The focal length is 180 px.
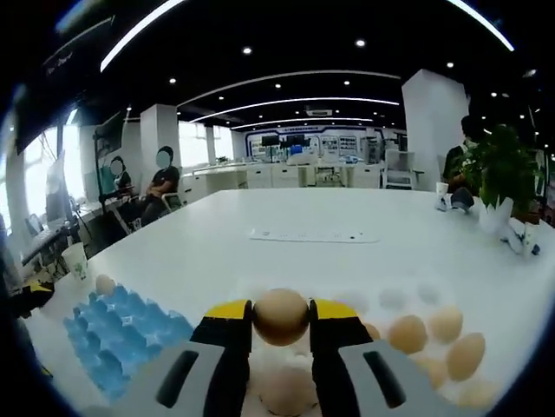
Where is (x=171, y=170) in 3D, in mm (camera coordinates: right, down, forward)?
(-1366, -561, 1951)

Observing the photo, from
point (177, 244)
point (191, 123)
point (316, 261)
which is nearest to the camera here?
point (316, 261)

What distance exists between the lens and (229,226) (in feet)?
1.722

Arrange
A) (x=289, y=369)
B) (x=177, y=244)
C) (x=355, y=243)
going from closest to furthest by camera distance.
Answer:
(x=289, y=369), (x=355, y=243), (x=177, y=244)

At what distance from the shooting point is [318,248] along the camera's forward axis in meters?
0.369

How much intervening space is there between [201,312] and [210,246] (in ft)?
0.694

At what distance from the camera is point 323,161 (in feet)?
9.922

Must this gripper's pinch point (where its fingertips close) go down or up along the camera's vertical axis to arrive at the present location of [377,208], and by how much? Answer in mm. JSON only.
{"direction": "up", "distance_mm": 82}

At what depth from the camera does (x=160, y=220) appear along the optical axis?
24.89 inches

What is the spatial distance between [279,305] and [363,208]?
56.8 centimetres

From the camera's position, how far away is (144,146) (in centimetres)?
342.0

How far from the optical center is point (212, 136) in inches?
234.30

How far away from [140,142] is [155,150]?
4.808ft

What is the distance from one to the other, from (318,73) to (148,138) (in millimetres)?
4320

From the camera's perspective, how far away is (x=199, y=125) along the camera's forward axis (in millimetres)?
5791

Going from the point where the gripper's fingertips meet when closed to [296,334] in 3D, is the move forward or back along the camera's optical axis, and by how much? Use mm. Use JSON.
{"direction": "back", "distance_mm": 28}

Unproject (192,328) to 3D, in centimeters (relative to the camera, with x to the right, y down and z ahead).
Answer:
(-9.9, 12.6, 15.9)

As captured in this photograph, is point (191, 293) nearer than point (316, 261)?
Yes

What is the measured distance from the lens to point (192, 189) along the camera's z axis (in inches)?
124.72

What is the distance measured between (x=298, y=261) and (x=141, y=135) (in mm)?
5125

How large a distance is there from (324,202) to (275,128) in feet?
19.417

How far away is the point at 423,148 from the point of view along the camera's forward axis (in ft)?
7.931

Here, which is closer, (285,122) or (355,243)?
(355,243)

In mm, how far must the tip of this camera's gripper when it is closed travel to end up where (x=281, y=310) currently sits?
28

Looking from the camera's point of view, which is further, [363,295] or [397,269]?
[397,269]

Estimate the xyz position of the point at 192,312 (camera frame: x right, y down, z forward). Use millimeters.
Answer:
(-125, 138, 214)

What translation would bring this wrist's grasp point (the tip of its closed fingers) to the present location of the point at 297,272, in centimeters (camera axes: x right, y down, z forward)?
(1.6, 4.1, 17.5)
